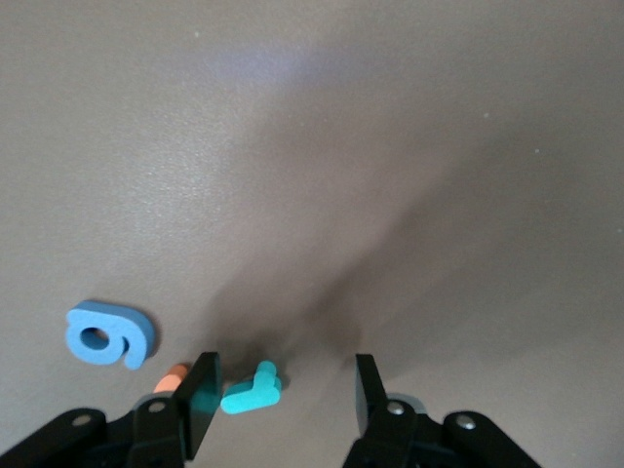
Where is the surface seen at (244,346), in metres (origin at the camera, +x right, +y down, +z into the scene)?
(-0.029, 0.047, 0.158)

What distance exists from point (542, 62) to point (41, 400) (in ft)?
0.801

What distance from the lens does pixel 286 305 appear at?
0.153m

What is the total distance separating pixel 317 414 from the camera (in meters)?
0.165

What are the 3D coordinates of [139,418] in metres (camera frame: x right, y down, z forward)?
(-0.051, 0.053, 0.109)

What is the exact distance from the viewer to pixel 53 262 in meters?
0.151

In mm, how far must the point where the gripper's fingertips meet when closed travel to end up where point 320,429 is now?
30

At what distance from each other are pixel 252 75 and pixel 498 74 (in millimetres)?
87

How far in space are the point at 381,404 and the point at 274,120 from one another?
10.3 centimetres

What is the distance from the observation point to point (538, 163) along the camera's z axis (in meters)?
0.139

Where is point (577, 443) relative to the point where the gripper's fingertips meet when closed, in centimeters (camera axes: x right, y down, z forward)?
(12.8, 3.3, 0.3)

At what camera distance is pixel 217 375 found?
0.155m

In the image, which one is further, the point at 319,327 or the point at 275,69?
the point at 319,327

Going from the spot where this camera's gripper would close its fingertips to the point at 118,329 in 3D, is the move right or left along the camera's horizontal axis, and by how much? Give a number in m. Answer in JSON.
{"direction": "left", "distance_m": 0.067}

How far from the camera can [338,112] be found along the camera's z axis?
0.446 ft

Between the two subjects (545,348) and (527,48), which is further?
(545,348)

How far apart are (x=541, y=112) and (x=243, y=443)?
18.3 centimetres

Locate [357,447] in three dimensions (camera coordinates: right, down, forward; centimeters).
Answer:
(1.0, 5.1, 9.0)

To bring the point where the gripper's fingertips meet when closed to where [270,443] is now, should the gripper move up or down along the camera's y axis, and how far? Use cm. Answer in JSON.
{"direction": "down", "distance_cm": 3.4}

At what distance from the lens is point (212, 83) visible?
0.441 feet

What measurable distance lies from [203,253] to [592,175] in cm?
15.1

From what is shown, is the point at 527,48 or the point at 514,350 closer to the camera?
the point at 527,48

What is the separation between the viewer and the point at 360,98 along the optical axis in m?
0.135

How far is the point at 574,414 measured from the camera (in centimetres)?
16.4
